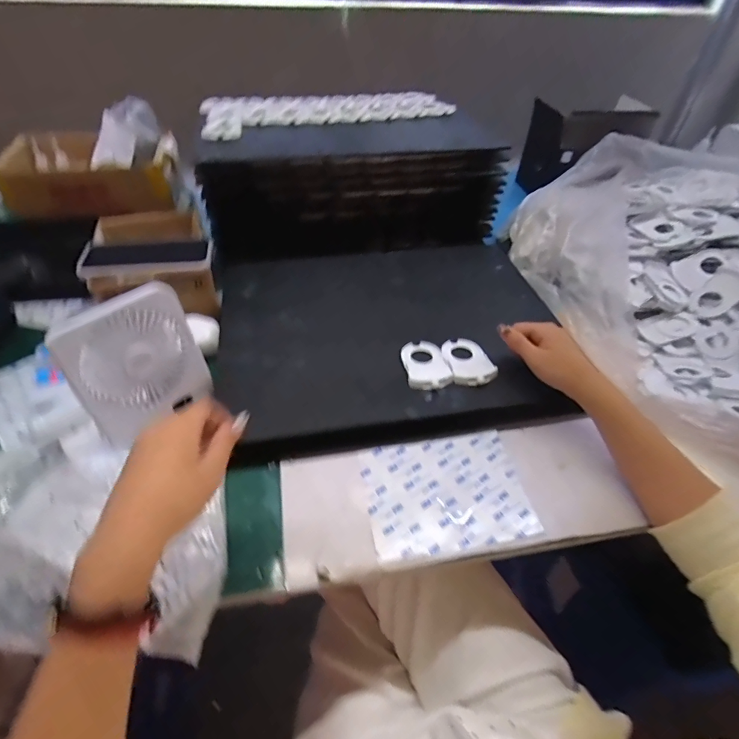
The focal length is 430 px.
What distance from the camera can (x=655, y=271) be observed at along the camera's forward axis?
2.256ft

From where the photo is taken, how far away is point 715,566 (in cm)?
40.3

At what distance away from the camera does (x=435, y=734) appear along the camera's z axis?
0.417 metres

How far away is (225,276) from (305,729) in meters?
0.628

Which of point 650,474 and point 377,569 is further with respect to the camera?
point 650,474

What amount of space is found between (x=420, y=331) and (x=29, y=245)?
66.4 centimetres

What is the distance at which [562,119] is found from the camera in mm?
851

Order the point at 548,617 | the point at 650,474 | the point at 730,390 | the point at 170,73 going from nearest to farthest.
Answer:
the point at 650,474 < the point at 730,390 < the point at 548,617 < the point at 170,73

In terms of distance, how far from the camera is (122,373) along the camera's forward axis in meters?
0.448

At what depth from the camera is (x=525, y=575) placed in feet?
2.253

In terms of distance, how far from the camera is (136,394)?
1.539ft

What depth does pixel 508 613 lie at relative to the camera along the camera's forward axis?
492mm

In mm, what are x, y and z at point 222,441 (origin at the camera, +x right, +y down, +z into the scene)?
(-119, 58, 343)

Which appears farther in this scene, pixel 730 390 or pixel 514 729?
pixel 730 390

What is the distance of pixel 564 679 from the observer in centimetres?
49.2

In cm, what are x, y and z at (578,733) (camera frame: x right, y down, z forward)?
(22.1, 38.6, 45.1)

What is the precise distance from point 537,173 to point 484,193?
339mm

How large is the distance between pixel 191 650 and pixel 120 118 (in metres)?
0.897

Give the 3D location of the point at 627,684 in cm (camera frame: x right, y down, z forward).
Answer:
(35.9, 43.9, 59.3)

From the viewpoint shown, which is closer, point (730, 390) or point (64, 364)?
point (64, 364)

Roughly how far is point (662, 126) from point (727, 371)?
39.05 inches

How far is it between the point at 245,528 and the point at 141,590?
18.7 centimetres

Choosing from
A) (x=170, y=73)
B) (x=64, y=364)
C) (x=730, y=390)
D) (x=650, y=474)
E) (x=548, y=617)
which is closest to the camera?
(x=64, y=364)
